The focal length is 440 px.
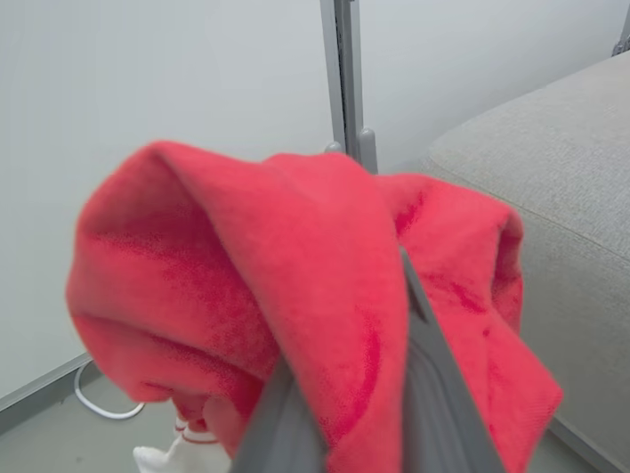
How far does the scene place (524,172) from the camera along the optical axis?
1.453ft

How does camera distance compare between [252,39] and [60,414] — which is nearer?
[252,39]

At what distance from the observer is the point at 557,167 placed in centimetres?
42.9

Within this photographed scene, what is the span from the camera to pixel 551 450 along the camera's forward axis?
1.751 ft

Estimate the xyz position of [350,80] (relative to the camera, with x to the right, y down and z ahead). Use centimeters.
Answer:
(6.3, -27.2, 74.6)

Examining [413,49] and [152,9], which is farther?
[413,49]

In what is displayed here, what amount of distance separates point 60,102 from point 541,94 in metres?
0.63

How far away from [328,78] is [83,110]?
1.187 feet

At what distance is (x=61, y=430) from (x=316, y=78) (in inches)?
25.99

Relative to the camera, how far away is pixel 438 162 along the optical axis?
0.52 meters

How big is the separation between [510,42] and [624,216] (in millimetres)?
731

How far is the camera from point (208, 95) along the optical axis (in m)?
0.62

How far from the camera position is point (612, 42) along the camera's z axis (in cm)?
118.5

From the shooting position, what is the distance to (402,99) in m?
0.84

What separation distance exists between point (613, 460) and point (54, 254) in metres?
0.70

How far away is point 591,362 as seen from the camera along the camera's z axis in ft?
1.24

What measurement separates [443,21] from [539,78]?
0.44m

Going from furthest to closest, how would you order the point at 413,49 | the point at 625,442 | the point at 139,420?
1. the point at 413,49
2. the point at 139,420
3. the point at 625,442

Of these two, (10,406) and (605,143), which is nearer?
(605,143)

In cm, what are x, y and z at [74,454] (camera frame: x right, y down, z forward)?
(-33.5, 30.7, 65.2)

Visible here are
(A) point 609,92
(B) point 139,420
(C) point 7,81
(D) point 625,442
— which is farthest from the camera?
(B) point 139,420

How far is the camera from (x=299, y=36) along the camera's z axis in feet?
2.15

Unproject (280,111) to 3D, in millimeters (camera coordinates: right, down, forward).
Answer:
(-52, -198, 696)
